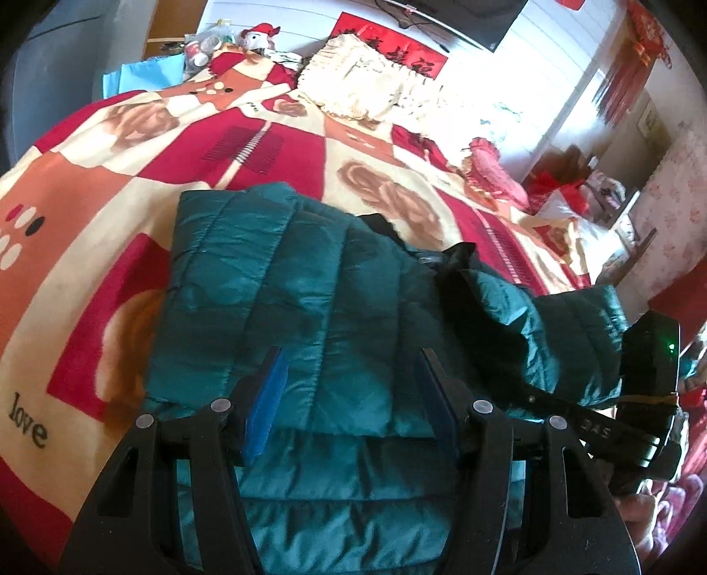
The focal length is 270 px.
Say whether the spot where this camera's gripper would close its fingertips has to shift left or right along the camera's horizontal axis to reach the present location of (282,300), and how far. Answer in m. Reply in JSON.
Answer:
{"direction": "left", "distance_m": 0.041}

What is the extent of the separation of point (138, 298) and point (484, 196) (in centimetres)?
96.9

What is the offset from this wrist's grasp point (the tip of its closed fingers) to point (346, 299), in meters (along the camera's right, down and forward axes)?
(-0.002, -0.028, 0.050)

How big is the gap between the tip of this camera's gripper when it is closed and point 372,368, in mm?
37

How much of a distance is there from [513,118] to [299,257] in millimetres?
1333

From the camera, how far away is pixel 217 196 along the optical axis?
0.621ft

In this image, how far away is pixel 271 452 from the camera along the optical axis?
4.81 inches

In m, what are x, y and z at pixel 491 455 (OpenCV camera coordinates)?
(0.036, 0.043, 0.053)

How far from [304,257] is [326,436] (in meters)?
0.12

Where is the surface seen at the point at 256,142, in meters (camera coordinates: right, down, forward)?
(-0.151, -0.239, 0.381)

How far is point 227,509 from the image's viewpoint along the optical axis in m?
0.04

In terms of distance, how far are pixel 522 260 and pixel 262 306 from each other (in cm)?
55.9

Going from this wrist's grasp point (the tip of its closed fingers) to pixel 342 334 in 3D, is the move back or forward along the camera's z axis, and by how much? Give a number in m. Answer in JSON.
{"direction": "forward", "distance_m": 0.036}

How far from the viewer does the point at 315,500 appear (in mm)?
113

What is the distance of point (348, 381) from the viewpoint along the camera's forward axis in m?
0.15

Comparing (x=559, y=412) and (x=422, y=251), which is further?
(x=422, y=251)

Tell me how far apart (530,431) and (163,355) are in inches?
6.74

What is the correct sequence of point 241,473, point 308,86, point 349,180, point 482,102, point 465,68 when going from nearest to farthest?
point 241,473 < point 349,180 < point 308,86 < point 465,68 < point 482,102

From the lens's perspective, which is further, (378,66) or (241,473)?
(378,66)

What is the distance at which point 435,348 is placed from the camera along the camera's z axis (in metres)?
0.18

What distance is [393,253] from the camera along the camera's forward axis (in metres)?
0.23

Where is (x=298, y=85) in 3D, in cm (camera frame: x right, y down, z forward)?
(-16.7, -66.9, 69.9)

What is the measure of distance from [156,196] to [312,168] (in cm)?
24.2

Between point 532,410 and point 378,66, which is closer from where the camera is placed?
point 532,410

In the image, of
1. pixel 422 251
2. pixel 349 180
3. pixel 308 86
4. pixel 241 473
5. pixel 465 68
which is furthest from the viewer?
pixel 465 68

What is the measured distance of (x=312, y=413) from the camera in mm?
138

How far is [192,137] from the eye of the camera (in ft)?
1.09
